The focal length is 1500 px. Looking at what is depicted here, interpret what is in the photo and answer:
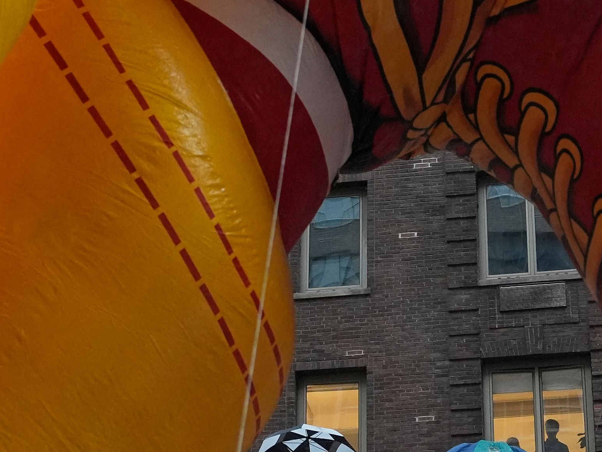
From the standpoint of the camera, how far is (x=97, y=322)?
11.2ft

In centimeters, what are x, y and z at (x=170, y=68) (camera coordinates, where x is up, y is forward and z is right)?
(38, 367, -31)

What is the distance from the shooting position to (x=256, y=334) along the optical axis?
142 inches

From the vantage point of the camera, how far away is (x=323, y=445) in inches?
636

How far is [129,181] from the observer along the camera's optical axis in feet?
11.4

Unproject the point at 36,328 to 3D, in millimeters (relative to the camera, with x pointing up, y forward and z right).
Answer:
(-220, 3366, -573)

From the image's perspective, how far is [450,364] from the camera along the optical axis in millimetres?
19313

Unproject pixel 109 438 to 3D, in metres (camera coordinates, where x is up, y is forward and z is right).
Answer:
(-0.47, 3.41, -0.42)

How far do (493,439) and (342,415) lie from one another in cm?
197

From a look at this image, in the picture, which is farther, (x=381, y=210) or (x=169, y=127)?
(x=381, y=210)

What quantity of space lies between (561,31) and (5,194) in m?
1.44

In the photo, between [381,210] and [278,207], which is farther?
[381,210]

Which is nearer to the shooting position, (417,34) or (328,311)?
(417,34)

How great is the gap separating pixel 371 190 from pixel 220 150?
1682cm

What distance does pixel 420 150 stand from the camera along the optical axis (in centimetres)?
445

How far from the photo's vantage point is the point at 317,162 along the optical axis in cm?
397

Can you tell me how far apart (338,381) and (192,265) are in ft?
53.8

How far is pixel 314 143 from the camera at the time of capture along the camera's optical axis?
3.95 metres

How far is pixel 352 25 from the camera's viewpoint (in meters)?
3.92

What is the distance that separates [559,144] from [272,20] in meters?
0.82

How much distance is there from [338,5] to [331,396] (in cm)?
1612
